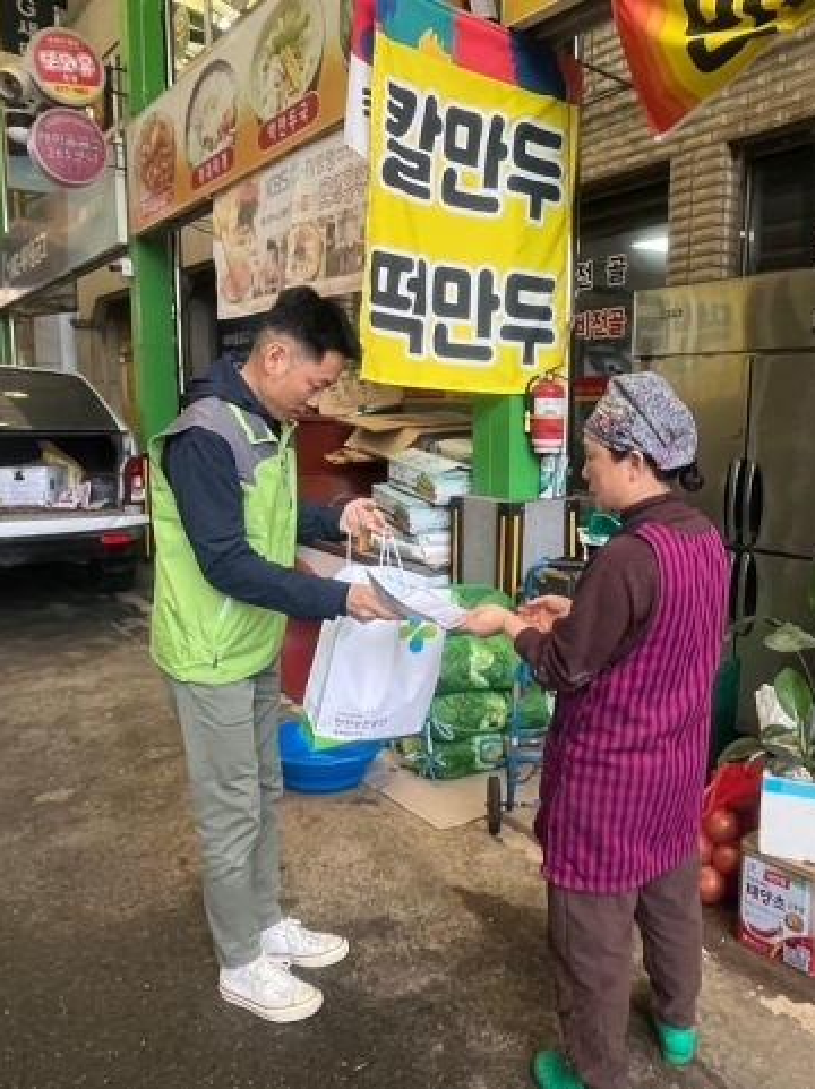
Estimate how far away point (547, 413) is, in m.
4.10
